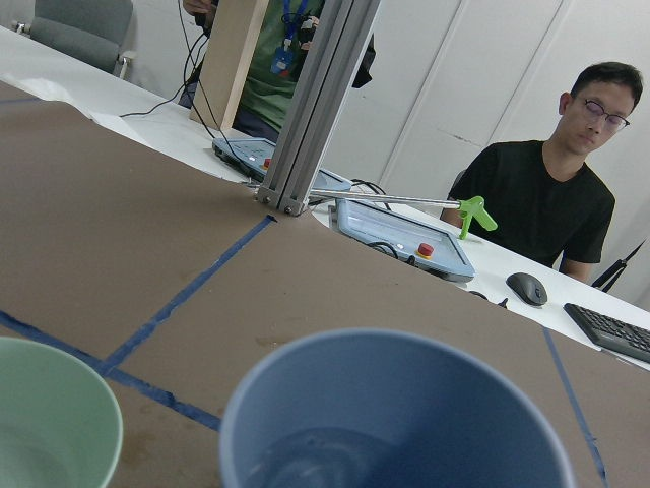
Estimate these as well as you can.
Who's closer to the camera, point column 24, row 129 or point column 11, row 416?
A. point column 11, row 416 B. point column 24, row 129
A.
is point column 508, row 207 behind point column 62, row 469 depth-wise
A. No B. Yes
B.
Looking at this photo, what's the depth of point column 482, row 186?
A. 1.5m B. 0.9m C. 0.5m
A.
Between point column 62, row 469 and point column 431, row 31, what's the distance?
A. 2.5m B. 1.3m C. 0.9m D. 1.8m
A.
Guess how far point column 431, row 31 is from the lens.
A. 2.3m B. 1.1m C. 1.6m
A.
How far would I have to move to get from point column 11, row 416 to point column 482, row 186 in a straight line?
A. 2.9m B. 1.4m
B.
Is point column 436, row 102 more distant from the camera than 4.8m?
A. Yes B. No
B.
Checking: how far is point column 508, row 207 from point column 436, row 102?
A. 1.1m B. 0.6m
A.
